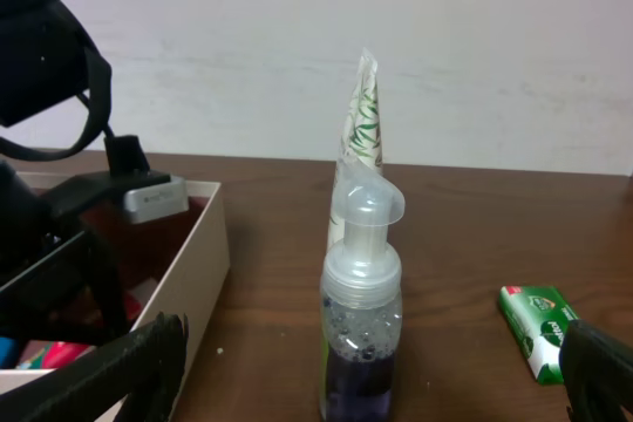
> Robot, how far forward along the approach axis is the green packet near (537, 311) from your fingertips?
7.2 inches.
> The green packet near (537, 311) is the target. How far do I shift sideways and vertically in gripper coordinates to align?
The in-plane displacement from the gripper axis to the green packet near (537, 311) amounts to 5.4 inches to the right and 5.4 inches down.
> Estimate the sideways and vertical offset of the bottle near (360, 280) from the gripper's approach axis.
Aligning the claw with the bottle near (360, 280) in the end effector's frame takes 0.2 inches to the left and 1.4 inches down.
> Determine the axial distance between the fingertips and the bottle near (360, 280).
I'd say 3.2 inches.
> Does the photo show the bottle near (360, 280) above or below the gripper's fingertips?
The bottle near (360, 280) appears above the gripper's fingertips in the photo.
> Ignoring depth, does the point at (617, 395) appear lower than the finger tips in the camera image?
Yes.
